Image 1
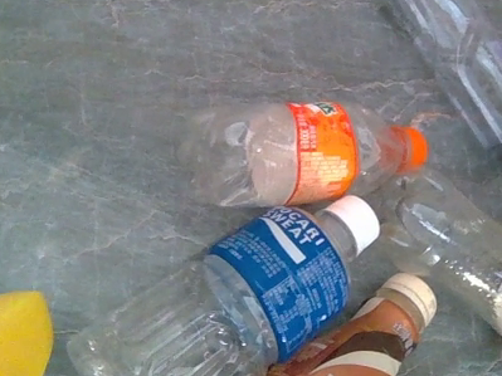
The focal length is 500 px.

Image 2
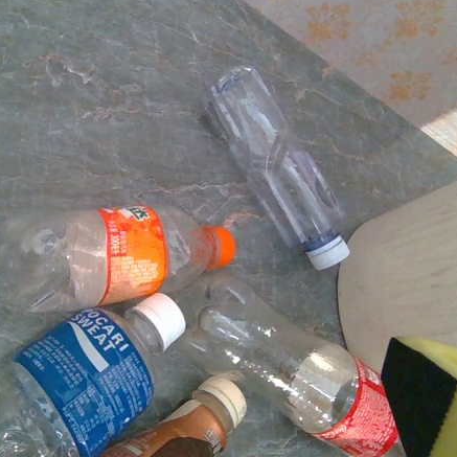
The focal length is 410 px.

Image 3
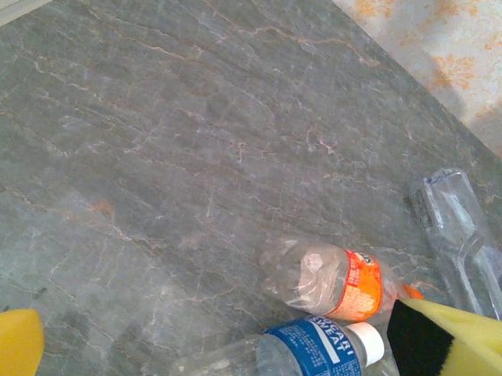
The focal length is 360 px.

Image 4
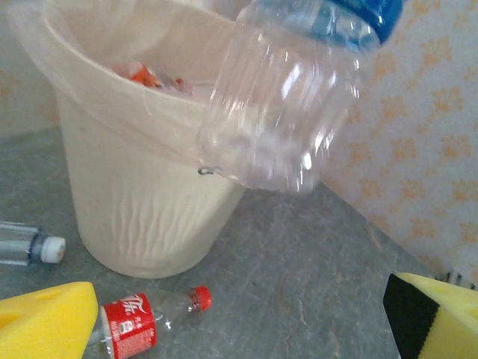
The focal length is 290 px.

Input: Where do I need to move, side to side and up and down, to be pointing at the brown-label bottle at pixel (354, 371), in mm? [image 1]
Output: 30 mm to the right, 134 mm down
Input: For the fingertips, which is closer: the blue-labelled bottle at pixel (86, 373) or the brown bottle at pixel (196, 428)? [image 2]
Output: The blue-labelled bottle
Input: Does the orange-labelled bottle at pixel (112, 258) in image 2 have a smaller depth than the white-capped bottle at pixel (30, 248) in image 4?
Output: Yep
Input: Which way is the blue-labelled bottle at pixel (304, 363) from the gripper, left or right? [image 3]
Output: Right
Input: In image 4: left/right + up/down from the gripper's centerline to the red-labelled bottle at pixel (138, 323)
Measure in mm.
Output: 109 mm to the left, 206 mm down
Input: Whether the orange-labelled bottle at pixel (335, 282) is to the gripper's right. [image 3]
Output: Yep
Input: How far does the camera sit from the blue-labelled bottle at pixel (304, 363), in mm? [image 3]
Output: 223 mm
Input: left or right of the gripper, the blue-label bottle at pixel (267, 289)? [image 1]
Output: Left
